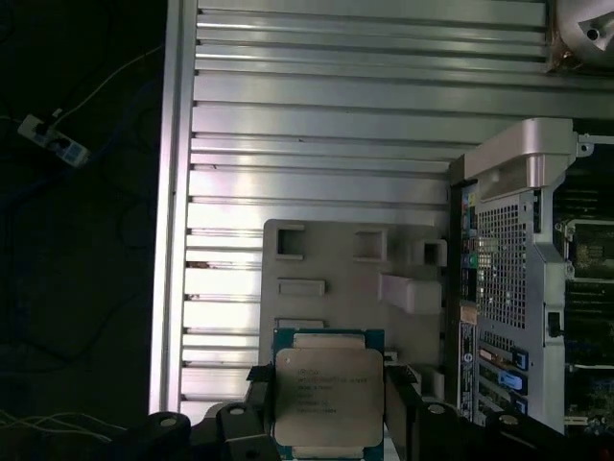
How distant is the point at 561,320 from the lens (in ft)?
0.987

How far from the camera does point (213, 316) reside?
45.8 cm

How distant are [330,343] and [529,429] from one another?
0.071 metres

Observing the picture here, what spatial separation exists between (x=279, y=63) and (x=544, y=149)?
31.9 centimetres

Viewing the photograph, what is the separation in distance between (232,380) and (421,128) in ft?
1.278

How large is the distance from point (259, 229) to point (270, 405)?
1.116 feet

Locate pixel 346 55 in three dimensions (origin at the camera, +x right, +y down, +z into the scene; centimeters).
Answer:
(5.1, -22.9, 48.0)

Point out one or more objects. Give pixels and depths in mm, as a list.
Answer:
- grey fixture tray (345,264): 459 mm
- cpu (328,396): 143 mm

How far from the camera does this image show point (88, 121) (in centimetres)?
128.3

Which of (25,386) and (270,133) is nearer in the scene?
(270,133)

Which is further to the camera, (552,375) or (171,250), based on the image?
(171,250)

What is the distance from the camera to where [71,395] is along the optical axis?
124.2 cm

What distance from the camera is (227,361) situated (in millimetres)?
457

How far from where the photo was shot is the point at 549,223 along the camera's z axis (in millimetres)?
319

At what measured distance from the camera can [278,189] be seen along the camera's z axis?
18.40 inches

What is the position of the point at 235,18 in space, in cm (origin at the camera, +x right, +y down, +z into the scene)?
(-9.1, -27.5, 47.8)

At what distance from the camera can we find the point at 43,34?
1301mm

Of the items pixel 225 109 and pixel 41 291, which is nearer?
pixel 225 109
